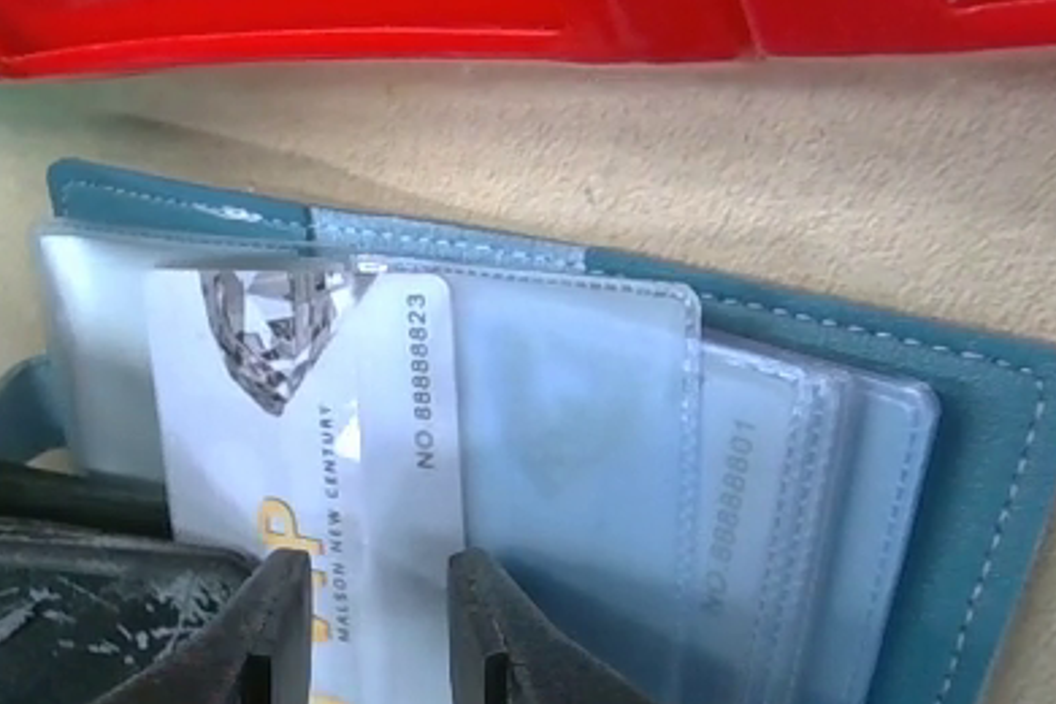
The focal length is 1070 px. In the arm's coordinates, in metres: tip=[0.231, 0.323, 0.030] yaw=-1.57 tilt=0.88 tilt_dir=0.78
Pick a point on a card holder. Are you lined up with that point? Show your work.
Card holder: at (1011, 393)
Where the gripper would land if it went straight down: (417, 556)
Gap right in the picture ~ 0.070 m
Gap up in the picture ~ 0.034 m
Picture right, in the arm's axes = (cos(yaw), sin(yaw)) = (cos(-1.57), sin(-1.57)) = (0.001, -1.000)
Picture up, in the arm's axes = (-sin(yaw), cos(yaw)) = (1.000, 0.001)
Move = gap right * picture right + gap up * picture up = 0.070 * (0.001, -1.000) + 0.034 * (1.000, 0.001) = (0.034, -0.070) m
Target = tip + move = (0.231, 0.323) + (0.034, -0.070) = (0.265, 0.253) m
Length of the move = sqrt(0.034**2 + (-0.070)**2) = 0.078 m
Lined up (within 0.02 m)? 0.078 >= 0.02, so no
